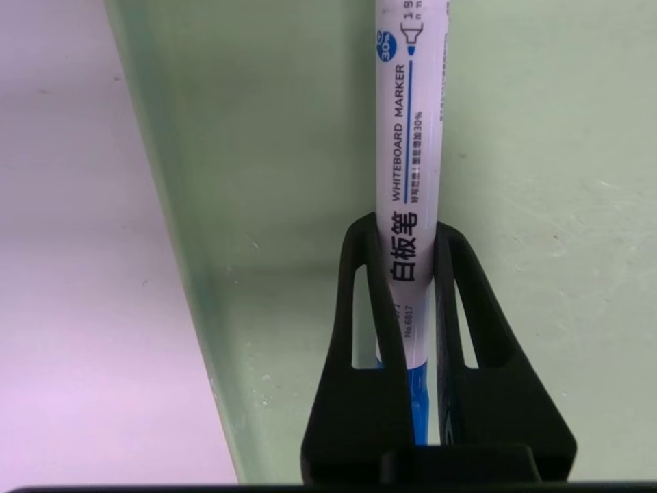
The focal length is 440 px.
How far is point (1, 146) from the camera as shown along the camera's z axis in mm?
135

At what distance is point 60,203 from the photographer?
0.140 meters

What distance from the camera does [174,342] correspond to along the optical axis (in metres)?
0.154

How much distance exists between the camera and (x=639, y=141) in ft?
0.378

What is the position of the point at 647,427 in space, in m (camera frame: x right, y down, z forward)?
(0.116, 0.066, 0.148)

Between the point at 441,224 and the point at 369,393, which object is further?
the point at 441,224

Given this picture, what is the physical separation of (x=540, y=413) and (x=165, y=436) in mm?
138

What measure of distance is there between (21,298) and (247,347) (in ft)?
0.246

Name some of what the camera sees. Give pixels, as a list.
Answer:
- blue cap (419, 402)

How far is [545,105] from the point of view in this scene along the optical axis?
115 mm

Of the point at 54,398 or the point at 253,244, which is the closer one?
the point at 253,244

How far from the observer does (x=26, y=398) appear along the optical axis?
0.168 meters

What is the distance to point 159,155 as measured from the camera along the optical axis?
0.431 feet

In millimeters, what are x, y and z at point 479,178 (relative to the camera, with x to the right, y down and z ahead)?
(43, -20, 123)

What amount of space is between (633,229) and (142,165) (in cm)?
14.7

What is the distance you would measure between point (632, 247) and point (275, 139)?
11.1cm

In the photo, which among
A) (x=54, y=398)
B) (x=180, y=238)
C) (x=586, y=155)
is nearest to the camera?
(x=586, y=155)

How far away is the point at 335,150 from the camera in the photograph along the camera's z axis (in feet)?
0.408
